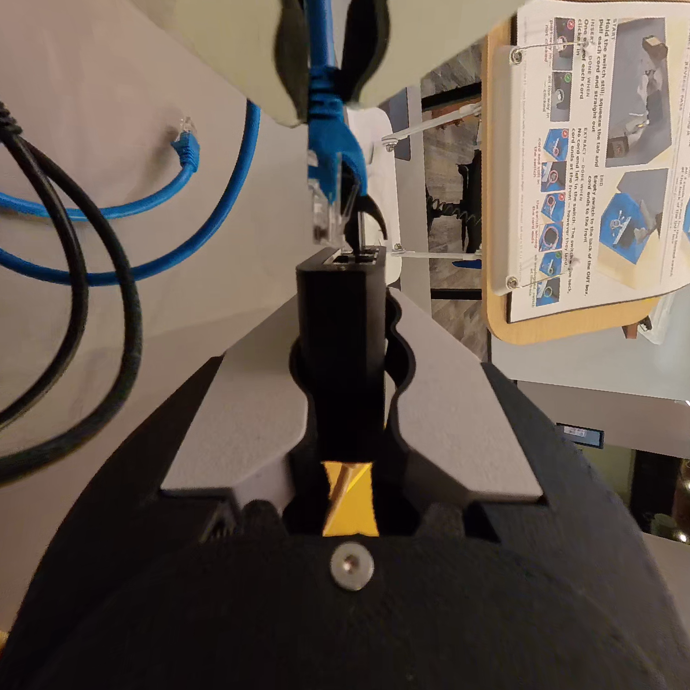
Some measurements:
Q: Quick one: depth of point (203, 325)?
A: 25.8 centimeters
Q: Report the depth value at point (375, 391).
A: 8.9 centimeters
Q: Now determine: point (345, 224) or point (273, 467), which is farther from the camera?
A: point (345, 224)
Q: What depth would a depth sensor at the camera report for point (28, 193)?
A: 16.8 centimeters
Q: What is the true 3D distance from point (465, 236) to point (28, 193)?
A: 198.7 centimeters
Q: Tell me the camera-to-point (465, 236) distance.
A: 190.0 centimeters
